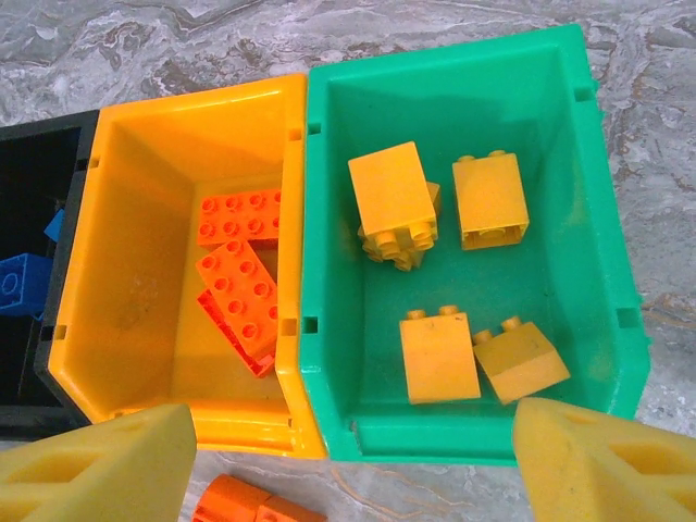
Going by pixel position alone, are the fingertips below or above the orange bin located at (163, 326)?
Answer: below
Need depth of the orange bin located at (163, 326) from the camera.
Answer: 25.4 centimetres
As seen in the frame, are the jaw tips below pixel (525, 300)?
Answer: yes
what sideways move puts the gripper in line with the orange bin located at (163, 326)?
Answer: 11.2 centimetres to the left
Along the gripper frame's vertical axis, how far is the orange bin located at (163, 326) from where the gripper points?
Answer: 7.2 centimetres down
